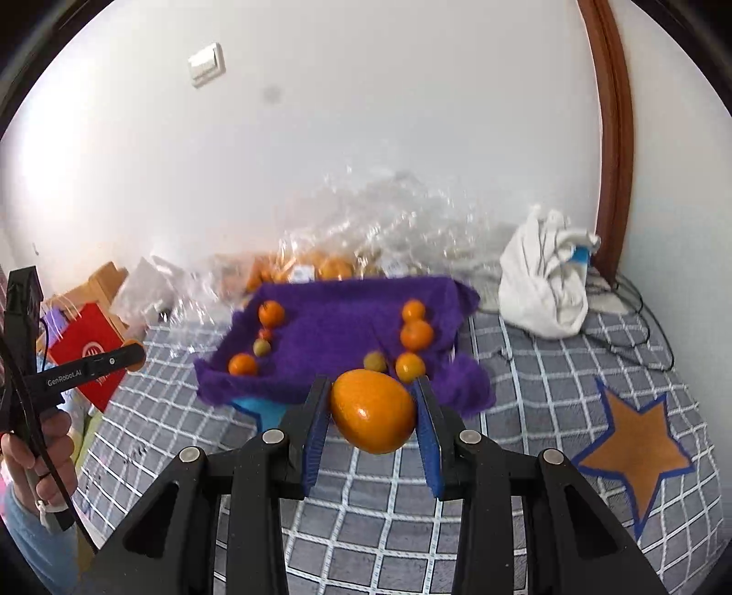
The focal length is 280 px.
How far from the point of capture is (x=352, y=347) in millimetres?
374

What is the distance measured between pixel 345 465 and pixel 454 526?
0.402 ft

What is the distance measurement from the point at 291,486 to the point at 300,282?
0.428m

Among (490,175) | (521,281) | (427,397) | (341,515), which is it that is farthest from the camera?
(490,175)

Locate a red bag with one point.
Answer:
(80,334)

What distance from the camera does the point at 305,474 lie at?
0.221 feet

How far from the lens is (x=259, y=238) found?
1.976 feet

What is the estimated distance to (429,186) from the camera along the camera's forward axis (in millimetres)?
490

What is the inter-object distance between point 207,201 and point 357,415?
67.4 cm

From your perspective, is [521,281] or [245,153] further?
[245,153]

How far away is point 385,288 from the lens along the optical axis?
43.4cm

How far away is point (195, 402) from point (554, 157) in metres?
0.751

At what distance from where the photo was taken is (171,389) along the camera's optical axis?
0.357 m

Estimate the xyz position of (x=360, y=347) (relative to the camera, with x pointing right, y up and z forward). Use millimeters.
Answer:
(-14, -47, 373)

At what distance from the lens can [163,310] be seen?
54.7cm

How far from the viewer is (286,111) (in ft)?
1.399

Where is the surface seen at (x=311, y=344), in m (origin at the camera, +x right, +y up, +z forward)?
(-0.085, -0.047, 0.394)

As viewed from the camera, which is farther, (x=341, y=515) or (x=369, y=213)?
(x=369, y=213)
